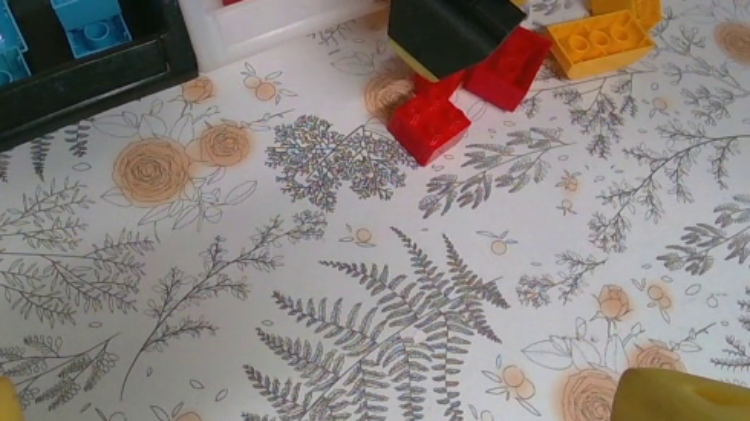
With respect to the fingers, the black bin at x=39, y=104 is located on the left.
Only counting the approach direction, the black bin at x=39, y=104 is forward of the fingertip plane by 0.201 m.
